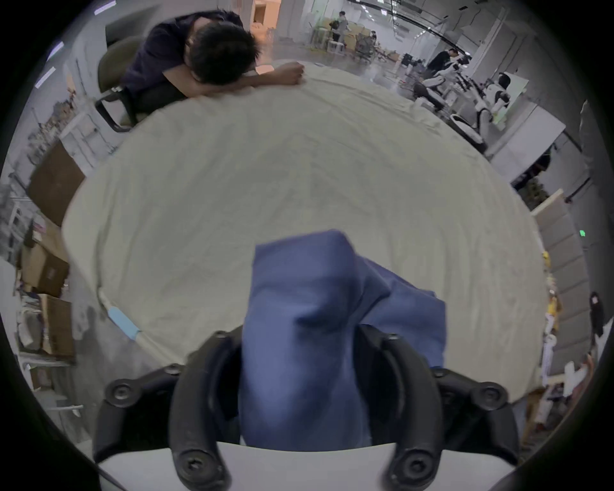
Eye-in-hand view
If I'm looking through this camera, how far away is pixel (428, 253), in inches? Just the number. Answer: 9.5
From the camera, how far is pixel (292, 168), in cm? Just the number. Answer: 26.9
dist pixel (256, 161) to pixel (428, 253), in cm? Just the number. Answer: 30.8
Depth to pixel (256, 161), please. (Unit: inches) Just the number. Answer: 10.5
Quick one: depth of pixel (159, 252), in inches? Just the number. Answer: 7.4
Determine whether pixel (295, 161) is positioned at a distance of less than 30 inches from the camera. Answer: yes
